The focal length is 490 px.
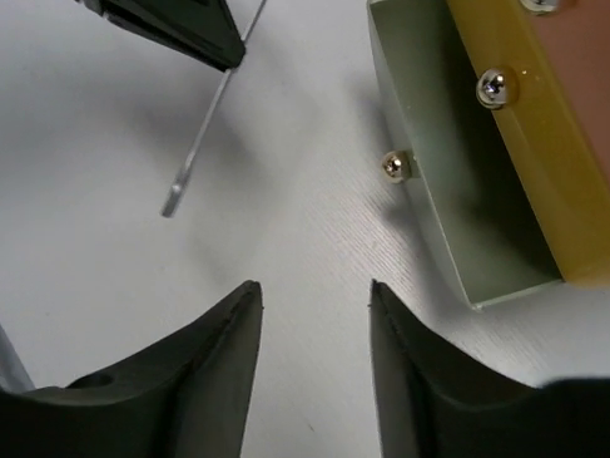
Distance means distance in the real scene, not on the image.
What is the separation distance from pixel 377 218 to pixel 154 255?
0.185 metres

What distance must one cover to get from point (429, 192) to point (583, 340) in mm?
169

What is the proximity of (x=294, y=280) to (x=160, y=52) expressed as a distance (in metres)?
0.255

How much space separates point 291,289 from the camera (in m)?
0.385

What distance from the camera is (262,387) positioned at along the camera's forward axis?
1.205 ft

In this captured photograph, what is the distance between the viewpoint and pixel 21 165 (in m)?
0.458

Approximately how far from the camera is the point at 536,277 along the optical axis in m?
0.270

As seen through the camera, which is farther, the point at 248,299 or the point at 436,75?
the point at 436,75

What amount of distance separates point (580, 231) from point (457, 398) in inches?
7.94

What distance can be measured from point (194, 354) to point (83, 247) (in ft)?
1.226

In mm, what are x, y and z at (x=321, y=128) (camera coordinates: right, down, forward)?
(14, -85, 420)

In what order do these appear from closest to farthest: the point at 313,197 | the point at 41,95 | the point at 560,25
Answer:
the point at 560,25, the point at 313,197, the point at 41,95

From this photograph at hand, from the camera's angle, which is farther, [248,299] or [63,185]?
[63,185]

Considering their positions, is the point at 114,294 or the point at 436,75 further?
the point at 114,294

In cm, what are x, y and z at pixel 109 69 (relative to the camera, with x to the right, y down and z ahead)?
(-18.3, -14.9, 47.3)

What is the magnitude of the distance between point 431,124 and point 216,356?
0.249m

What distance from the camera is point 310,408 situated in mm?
357

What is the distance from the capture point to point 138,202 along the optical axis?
0.428 meters

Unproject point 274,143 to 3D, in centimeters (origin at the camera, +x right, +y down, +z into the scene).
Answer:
(-2.5, -7.2, 42.3)

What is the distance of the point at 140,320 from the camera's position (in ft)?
1.305

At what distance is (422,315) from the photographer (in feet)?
1.190

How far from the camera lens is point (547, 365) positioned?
0.338 meters

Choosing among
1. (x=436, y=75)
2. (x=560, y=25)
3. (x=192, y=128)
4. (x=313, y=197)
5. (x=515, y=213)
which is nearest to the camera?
(x=560, y=25)
